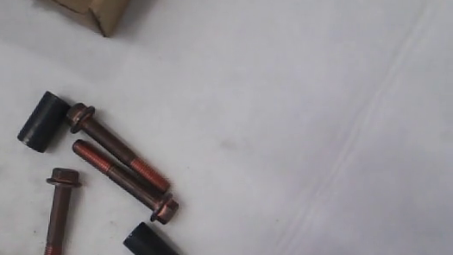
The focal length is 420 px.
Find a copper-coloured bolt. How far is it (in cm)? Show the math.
Pixel: (164, 207)
Edges: (88, 142), (172, 217)
Apparent span = √((172 − 88)² + (217 − 142)²) = 113 px
Actual span ≈ 6.9 cm
Distance = focal length × actual span / apparent span = 420 × 6.9 / 113 = 25.6 cm
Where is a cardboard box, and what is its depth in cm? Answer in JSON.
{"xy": [99, 12], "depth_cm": 22.7}
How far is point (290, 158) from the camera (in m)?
0.255
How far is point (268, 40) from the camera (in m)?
0.256
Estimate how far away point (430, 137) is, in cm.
25.0
